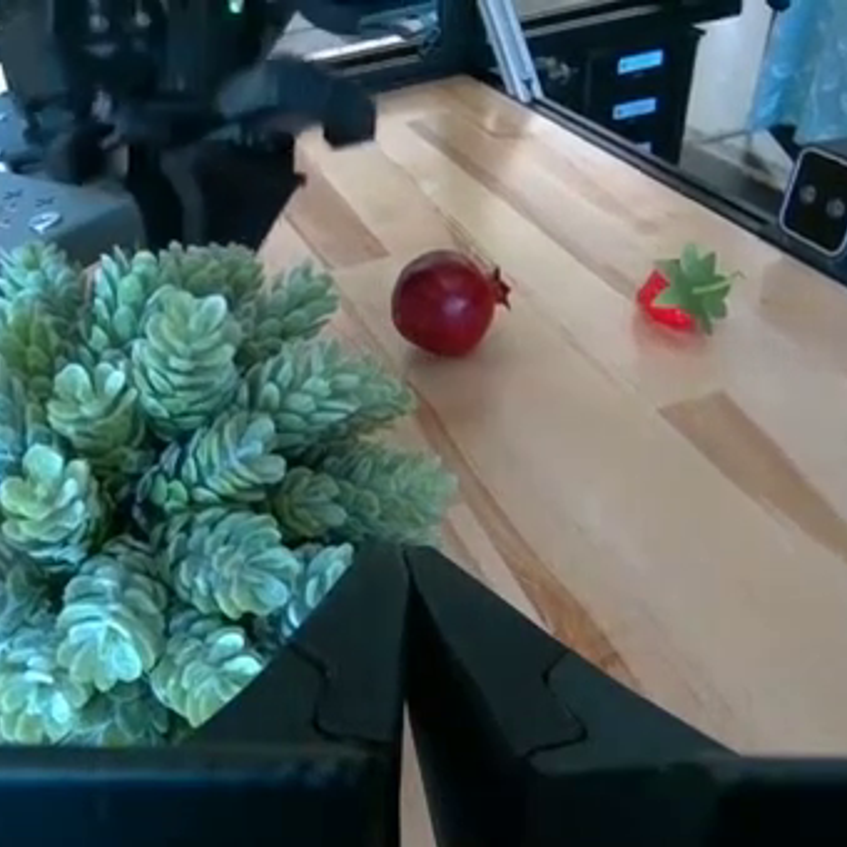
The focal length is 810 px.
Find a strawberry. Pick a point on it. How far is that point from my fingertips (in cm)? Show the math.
Where the fingertips would meet: at (401, 597), depth ≈ 11.0 cm
Strawberry: at (683, 290), depth ≈ 38.7 cm
Ahead = object depth - fingertip depth = 38.7 - 11.0 = 27.7 cm
Right of the fingertips ≈ 16.2 cm
Down from the fingertips ≈ -9.9 cm
Total distance = √(ahead² + right² + down²) = √(27.7² + 16.2² + (-9.9)²) = 33.6 cm
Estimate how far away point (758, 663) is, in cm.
25.3
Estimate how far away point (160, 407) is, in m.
0.163
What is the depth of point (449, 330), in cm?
38.9
